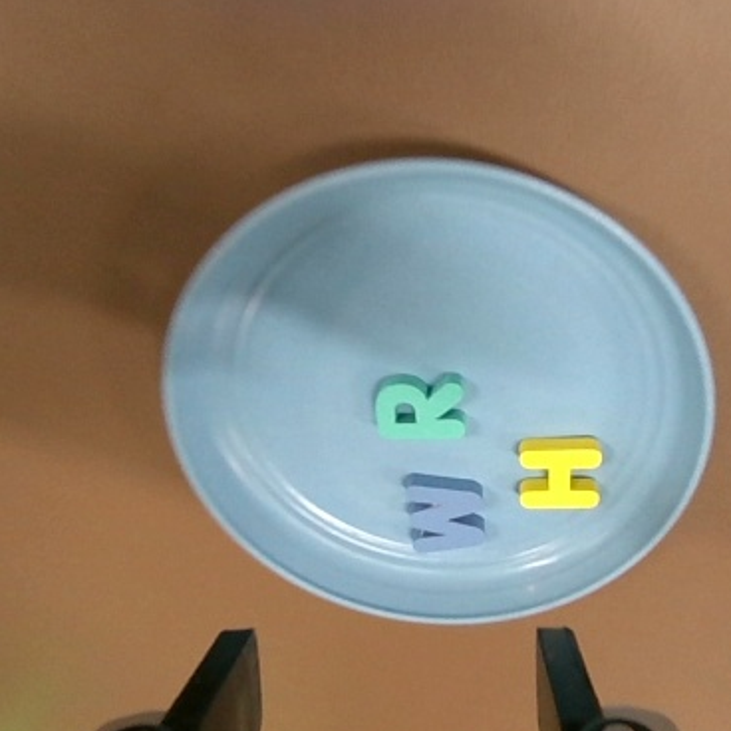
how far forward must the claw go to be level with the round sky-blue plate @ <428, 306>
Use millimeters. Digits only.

120

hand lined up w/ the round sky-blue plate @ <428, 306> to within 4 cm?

No

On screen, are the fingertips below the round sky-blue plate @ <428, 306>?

Yes

